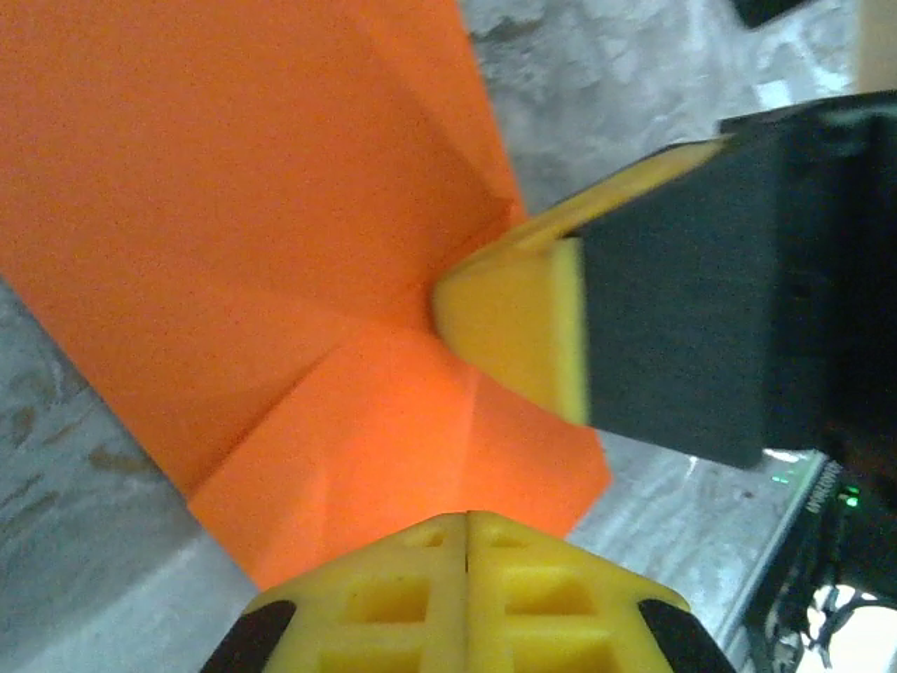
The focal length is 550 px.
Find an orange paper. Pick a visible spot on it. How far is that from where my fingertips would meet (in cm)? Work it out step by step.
Where the fingertips would meet: at (463, 544), depth ≈ 9.3 cm
Orange paper: at (254, 211), depth ≈ 9.8 cm
Forward = object depth - fingertip depth = 9.8 - 9.3 = 0.5 cm
Right of the fingertips ≈ -3.7 cm
Down from the fingertips ≈ -5.8 cm
Straight-line distance = √(forward² + right² + down²) = √(0.5² + (-3.7)² + (-5.8)²) = 6.9 cm
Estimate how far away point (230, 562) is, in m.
0.104
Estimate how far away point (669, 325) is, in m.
0.093
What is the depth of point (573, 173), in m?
0.151
